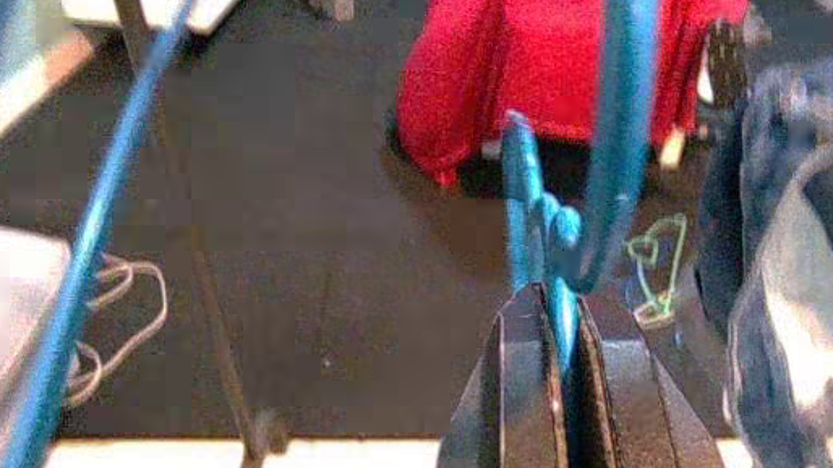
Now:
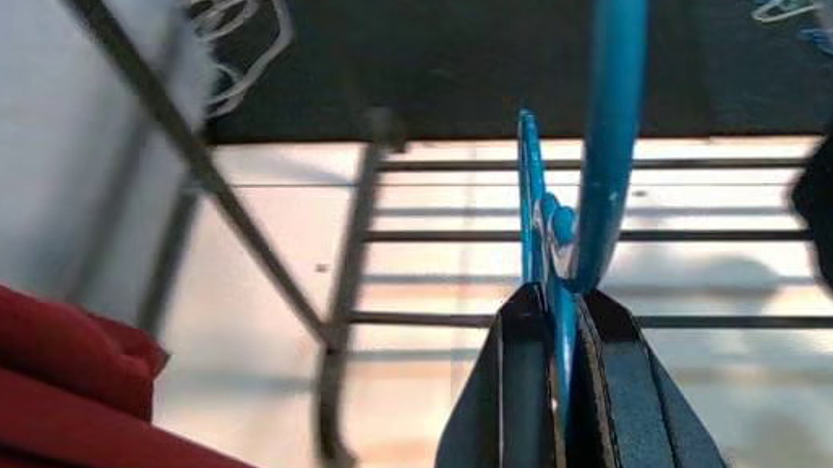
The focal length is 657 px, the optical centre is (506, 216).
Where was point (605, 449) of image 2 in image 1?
on the gripper
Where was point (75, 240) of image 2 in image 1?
out of view
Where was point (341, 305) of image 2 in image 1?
out of view
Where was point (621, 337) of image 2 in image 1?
on the gripper
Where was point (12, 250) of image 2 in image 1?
out of view
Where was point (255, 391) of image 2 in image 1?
out of view
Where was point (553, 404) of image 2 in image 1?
on the gripper
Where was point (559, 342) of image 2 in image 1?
on the gripper
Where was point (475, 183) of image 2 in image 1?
out of view
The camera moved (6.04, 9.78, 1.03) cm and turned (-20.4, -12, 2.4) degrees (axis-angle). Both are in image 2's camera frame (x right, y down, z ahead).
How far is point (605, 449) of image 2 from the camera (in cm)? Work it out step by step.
Match in image 1: it moves with the camera, so can't triangulate
Estimated depth ≈ 6.9 cm
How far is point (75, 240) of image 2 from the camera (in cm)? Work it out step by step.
Match in image 1: out of view, so can't triangulate
Estimated depth ≈ 61.7 cm
